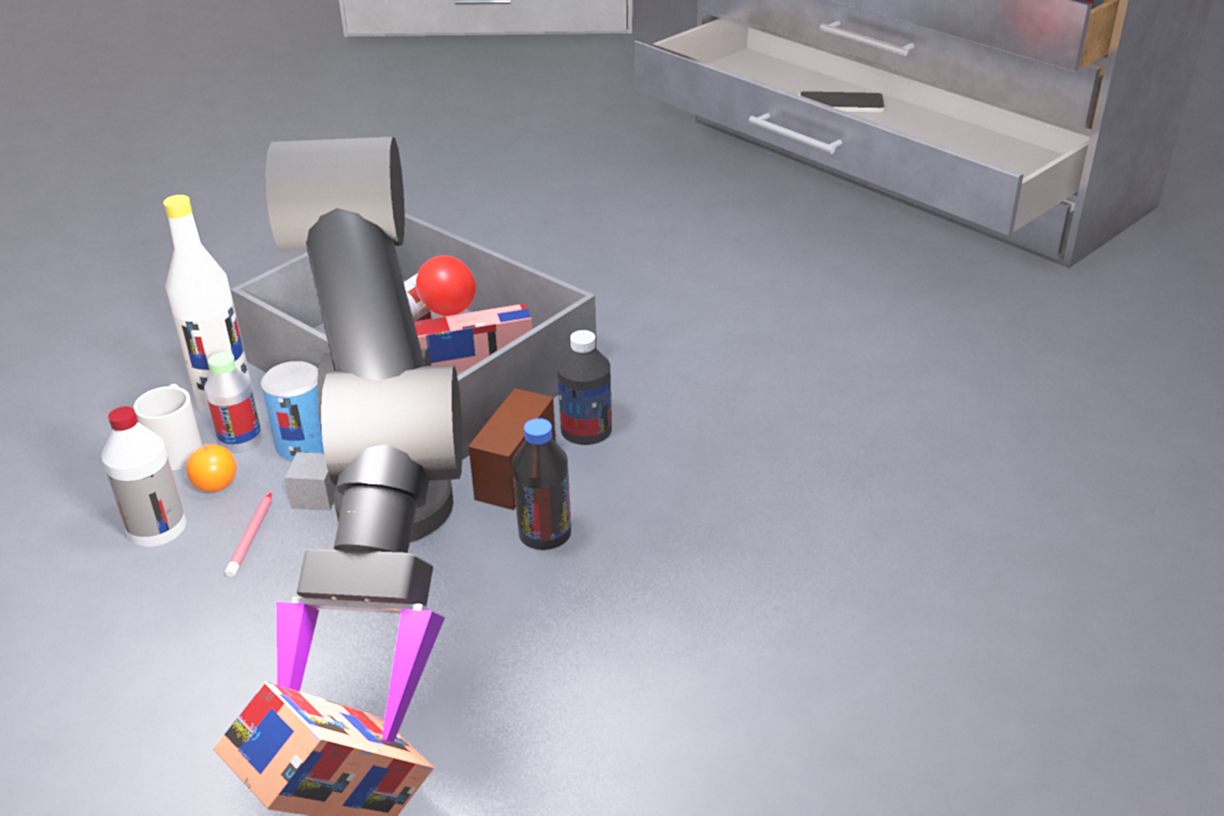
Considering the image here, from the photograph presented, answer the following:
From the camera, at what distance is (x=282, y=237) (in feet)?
4.05

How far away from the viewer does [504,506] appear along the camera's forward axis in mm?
1558

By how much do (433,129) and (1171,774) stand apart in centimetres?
174.7

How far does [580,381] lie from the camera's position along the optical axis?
5.237ft

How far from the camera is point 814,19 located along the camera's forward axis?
2129 mm

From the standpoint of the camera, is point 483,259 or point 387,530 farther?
point 483,259

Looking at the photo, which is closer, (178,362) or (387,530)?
(387,530)

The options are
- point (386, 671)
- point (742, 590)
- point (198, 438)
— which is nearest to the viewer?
point (386, 671)

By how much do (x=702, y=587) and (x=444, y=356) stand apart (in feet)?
1.68

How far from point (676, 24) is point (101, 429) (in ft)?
5.55

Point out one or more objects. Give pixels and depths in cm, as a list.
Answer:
- box [319,757]: 101.5 cm
- block [505,445]: 152.2 cm

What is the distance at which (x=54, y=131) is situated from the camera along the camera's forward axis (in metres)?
2.48

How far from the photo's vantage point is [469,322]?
172.6 cm

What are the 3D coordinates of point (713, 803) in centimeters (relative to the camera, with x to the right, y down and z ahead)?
(9.6, 37.3, 121.1)

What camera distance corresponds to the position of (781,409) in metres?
1.71

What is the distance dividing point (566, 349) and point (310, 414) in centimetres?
34.8

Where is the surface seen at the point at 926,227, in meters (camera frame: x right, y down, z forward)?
(0.515, -0.295, 2.103)

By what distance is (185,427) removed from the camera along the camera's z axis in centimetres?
161.0
